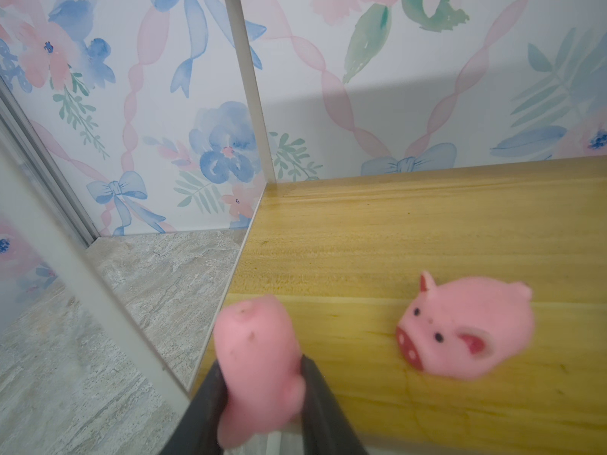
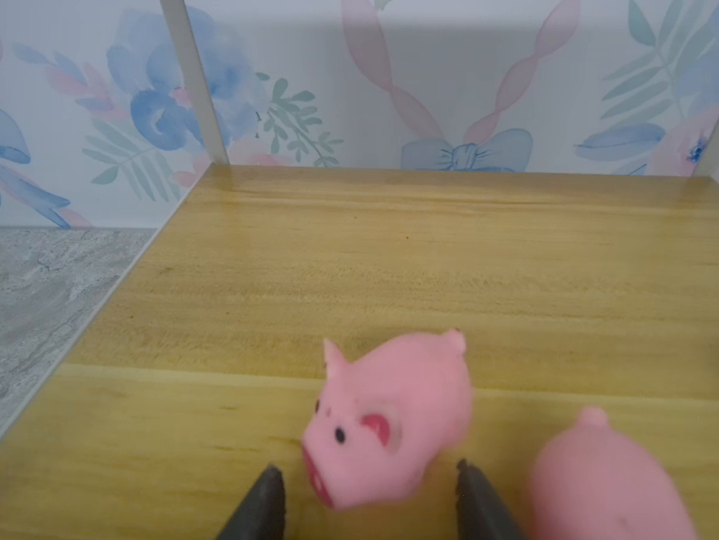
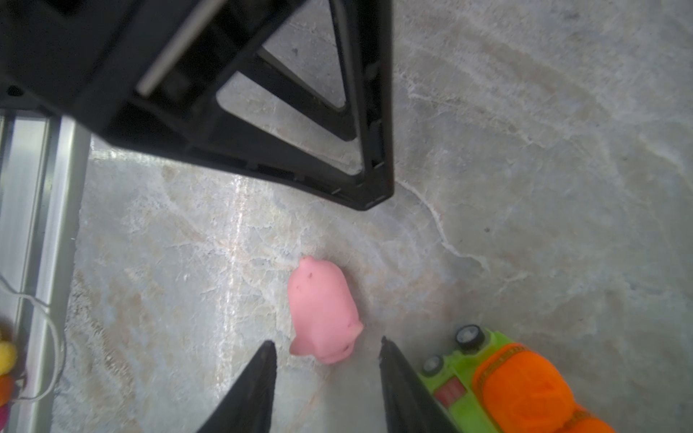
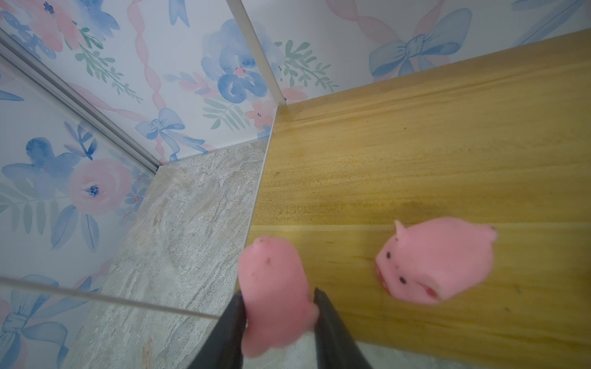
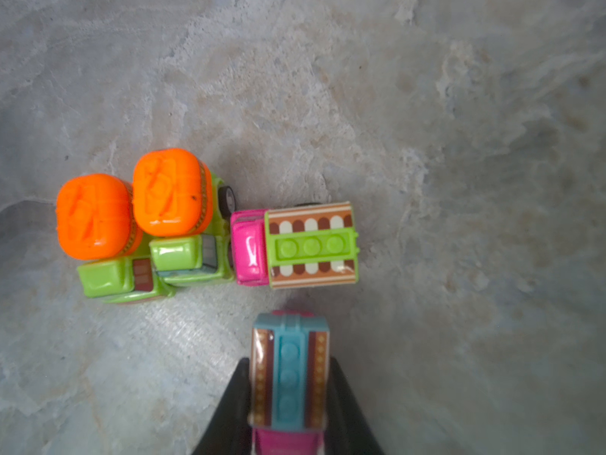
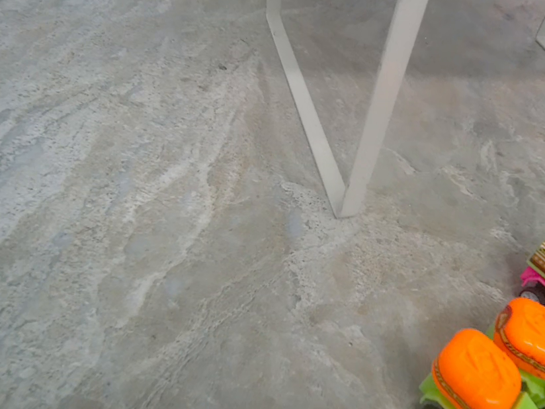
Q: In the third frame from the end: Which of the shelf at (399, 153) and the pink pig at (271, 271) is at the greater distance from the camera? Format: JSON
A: {"result": "shelf"}
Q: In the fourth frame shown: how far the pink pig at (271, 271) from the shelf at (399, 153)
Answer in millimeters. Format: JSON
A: {"result_mm": 122}
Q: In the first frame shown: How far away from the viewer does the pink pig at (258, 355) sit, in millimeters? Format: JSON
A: {"result_mm": 81}
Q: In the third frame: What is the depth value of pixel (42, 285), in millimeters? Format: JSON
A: {"result_mm": 141}
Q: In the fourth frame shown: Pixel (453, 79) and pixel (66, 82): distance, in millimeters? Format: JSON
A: {"result_mm": 683}
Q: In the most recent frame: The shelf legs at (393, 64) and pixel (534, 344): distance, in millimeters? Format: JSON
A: {"result_mm": 119}
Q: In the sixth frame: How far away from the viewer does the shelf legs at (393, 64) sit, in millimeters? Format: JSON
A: {"result_mm": 171}
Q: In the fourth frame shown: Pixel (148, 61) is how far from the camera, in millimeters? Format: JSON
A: {"result_mm": 406}
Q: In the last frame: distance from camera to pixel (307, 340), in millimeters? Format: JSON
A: {"result_mm": 196}
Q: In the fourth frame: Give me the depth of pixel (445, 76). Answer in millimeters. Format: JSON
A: {"result_mm": 169}
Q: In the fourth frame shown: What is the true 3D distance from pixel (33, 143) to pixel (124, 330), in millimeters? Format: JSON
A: {"result_mm": 394}
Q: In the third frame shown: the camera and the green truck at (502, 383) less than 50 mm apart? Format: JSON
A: {"result": false}
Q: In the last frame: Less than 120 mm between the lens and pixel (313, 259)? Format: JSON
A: {"result": false}
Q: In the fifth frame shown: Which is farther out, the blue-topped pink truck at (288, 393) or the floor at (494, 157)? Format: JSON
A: {"result": "floor"}
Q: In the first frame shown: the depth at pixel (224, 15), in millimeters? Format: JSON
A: {"result_mm": 348}
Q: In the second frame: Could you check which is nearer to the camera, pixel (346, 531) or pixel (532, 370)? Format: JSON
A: {"result": "pixel (346, 531)"}
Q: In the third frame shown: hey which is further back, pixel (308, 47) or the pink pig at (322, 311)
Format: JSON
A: {"result": "pixel (308, 47)"}
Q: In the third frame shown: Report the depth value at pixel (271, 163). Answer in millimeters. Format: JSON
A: {"result_mm": 67}
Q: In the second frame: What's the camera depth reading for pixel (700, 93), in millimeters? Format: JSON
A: {"result_mm": 384}
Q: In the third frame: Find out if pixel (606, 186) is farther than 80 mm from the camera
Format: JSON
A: {"result": true}
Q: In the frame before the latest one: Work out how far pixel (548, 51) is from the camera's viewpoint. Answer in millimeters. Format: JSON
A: {"result_mm": 117}
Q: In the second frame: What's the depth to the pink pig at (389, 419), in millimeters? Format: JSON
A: {"result_mm": 92}
